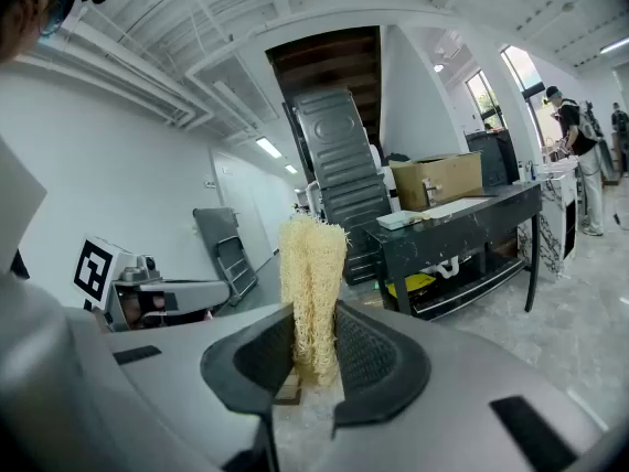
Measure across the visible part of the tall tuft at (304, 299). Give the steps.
Actual span ~ 3.5 cm
Opposite edges: (281, 299), (337, 299)
Span in the image = 337 - 281 = 56 px
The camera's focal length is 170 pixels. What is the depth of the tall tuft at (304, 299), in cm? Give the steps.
Depth = focal length * actual span / span in the image = 170 * 3.5 / 56 = 10.6 cm
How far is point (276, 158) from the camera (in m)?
4.135
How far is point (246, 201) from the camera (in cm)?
297.6
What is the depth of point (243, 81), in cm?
157.0
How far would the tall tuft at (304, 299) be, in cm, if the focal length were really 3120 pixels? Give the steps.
Depth = focal length * actual span / span in the image = 3120 * 3.5 / 56 = 195.0 cm
